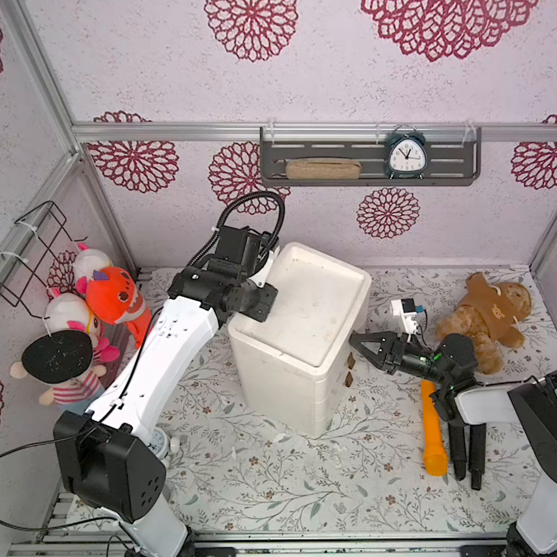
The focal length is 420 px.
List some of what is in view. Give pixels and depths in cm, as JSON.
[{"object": "white plastic drawer cabinet", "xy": [294, 366], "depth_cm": 73.7}, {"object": "brown gingerbread plush toy", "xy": [488, 315], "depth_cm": 102.4}]
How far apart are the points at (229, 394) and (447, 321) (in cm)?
53.4
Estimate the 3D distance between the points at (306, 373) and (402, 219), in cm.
62.1
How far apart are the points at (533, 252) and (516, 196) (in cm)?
22.3
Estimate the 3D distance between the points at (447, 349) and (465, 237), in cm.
61.1
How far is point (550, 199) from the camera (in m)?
1.114
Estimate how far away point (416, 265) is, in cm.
128.0
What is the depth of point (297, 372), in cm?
74.0
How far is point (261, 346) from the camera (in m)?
0.745
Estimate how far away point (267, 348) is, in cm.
74.5
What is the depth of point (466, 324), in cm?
100.5
